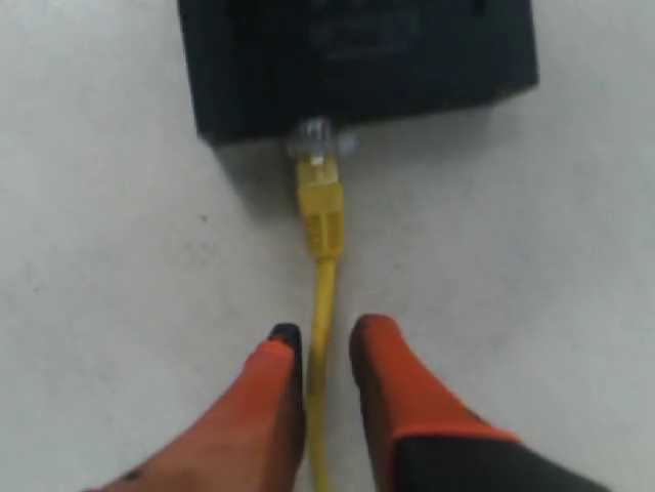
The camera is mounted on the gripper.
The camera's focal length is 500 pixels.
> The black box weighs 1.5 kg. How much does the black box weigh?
The black box weighs 1.5 kg.
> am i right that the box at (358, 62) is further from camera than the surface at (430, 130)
nope
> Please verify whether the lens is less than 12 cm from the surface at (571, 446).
nope
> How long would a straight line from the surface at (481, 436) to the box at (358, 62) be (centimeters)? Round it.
9 cm
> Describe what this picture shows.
An orange and black gripper is open around a yellow cable that is plugged into a black box on a pale surface.
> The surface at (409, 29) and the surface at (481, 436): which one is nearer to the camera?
the surface at (481, 436)
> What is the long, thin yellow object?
A cable
